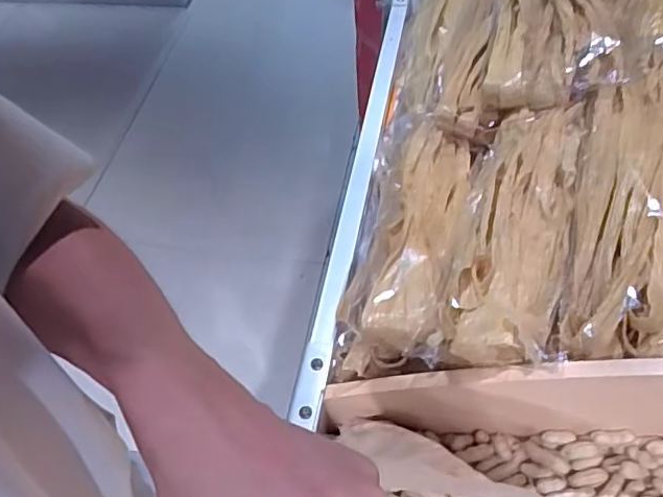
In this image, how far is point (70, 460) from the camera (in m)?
0.290

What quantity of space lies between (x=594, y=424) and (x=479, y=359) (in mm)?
132

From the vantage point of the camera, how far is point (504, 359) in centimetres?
51.0

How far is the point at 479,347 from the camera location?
50.6 centimetres

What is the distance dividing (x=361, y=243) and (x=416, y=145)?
0.470 ft

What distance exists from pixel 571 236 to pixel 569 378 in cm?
14.8

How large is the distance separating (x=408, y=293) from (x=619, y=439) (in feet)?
0.739

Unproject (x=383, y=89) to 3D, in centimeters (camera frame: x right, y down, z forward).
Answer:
(8.0, -24.4, 94.8)

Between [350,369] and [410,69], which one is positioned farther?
[410,69]

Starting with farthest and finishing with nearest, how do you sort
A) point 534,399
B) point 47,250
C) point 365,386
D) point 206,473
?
1. point 365,386
2. point 534,399
3. point 47,250
4. point 206,473

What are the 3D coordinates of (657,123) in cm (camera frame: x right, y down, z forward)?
(31.7, -12.1, 60.1)

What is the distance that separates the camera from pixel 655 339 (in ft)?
1.572

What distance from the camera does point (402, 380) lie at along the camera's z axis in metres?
0.553

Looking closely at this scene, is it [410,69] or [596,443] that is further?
[410,69]

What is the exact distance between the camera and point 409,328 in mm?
551

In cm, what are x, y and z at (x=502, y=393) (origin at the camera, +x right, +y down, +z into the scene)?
(14.7, 12.4, 52.0)

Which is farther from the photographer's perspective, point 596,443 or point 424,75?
point 424,75

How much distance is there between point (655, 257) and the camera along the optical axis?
523 millimetres

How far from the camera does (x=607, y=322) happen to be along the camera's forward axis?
0.487 meters

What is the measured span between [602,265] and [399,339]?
0.188m

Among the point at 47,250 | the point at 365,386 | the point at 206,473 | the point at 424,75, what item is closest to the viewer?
the point at 206,473

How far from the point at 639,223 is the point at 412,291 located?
0.679ft

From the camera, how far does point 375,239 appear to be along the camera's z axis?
0.666m
